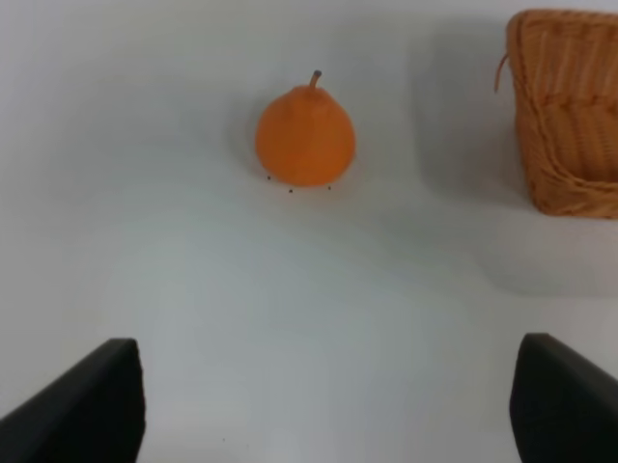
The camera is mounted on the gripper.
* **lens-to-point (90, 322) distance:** 44.7 centimetres
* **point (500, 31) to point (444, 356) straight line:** 34.6 centimetres
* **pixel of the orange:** (305, 137)
